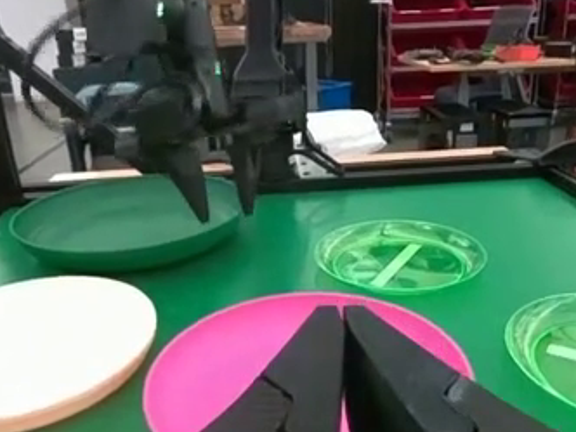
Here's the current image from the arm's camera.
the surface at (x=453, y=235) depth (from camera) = 584 mm
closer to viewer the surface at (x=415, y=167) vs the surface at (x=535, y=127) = The surface at (x=415, y=167)
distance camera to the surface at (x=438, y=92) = 3478 mm
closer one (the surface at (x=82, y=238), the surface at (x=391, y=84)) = The surface at (x=82, y=238)
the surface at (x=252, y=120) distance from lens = 487 mm
